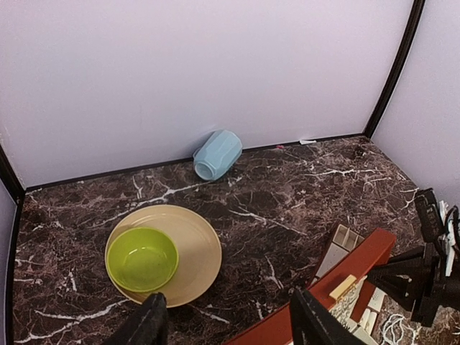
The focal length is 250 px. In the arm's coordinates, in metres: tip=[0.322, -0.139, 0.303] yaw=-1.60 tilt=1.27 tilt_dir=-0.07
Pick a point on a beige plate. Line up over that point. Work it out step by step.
Beige plate: pixel (195, 238)
Where the gripper would land: below the picture
Error right in the picture ≈ -0.021 m
Error up in the picture ≈ 0.215 m
Picture right, in the arm's axes = (cos(yaw), sin(yaw)) = (cos(-1.60), sin(-1.60)) = (-0.029, -1.000)
Picture up, in the arm's axes = (-sin(yaw), cos(yaw)) = (1.000, -0.029)
Move = error right × picture right + error up × picture up = -0.021 × (-0.029, -1.000) + 0.215 × (1.000, -0.029) = (0.216, 0.015) m
Goal = tip + move = (0.322, -0.139) + (0.216, 0.015) = (0.538, -0.124) m
Length of the move = √(0.216² + 0.015²) = 0.217 m
Already lined up (within 0.02 m)? 0.217 ≥ 0.02, so no
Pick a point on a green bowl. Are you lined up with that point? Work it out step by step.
Green bowl: pixel (142, 256)
Where the gripper would land: below the picture
Error right in the picture ≈ -0.108 m
Error up in the picture ≈ 0.162 m
Picture right, in the arm's axes = (cos(yaw), sin(yaw)) = (cos(-1.60), sin(-1.60)) = (-0.029, -1.000)
Picture up, in the arm's axes = (-sin(yaw), cos(yaw)) = (1.000, -0.029)
Move = error right × picture right + error up × picture up = -0.108 × (-0.029, -1.000) + 0.162 × (1.000, -0.029) = (0.165, 0.103) m
Goal = tip + move = (0.322, -0.139) + (0.165, 0.103) = (0.487, -0.036) m
Length of the move = √(0.165² + 0.103²) = 0.195 m
Lined up (within 0.02 m)? 0.195 ≥ 0.02, so no
